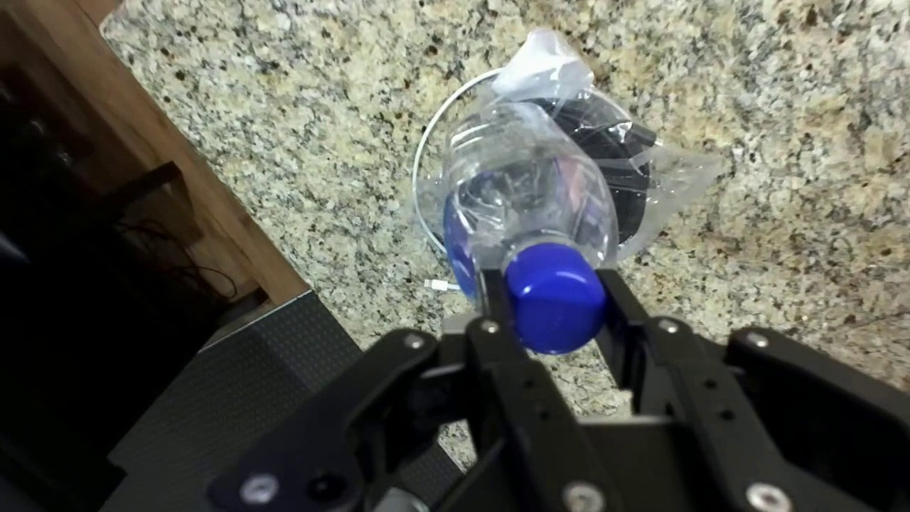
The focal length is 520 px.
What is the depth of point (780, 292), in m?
0.386
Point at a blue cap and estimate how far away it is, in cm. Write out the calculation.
Location: (557, 294)
Opposite edges: (546, 243), (568, 351)
Span in the image = √((568 - 546)² + (351 - 243)²) = 110 px
Actual span ≈ 3.5 cm
Distance from the camera = focal length × actual span / span in the image = 520 × 3.5 / 110 = 16.5 cm
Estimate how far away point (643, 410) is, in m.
0.129
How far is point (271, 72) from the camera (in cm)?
35.1
